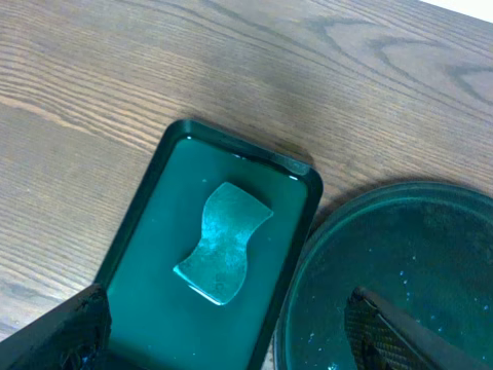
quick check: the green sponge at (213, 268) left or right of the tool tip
Left
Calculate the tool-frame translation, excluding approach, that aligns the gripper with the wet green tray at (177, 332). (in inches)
2.2 in left, 9.0 in down
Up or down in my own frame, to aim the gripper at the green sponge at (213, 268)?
Down
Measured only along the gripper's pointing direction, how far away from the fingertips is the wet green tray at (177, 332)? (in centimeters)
18.2 cm
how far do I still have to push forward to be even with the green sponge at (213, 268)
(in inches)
8.4 in
